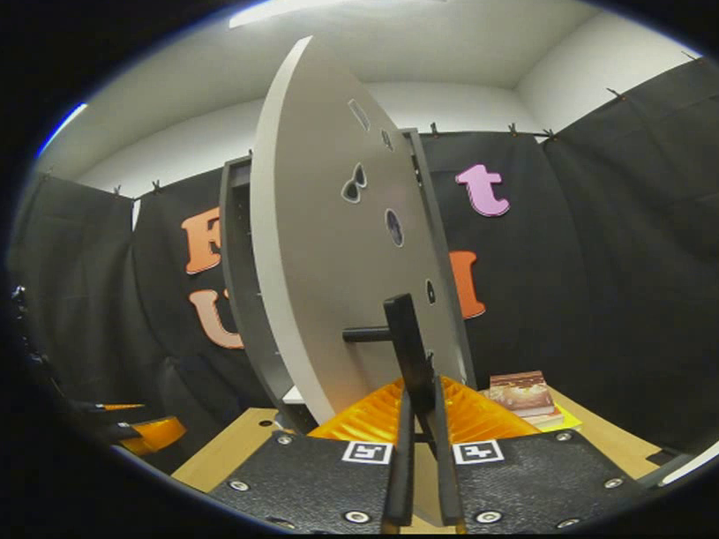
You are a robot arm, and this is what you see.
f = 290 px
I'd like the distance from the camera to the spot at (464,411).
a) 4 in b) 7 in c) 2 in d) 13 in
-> a
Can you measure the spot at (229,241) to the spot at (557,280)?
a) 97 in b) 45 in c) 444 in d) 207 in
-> b
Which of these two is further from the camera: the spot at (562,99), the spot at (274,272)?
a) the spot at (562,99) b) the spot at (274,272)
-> a
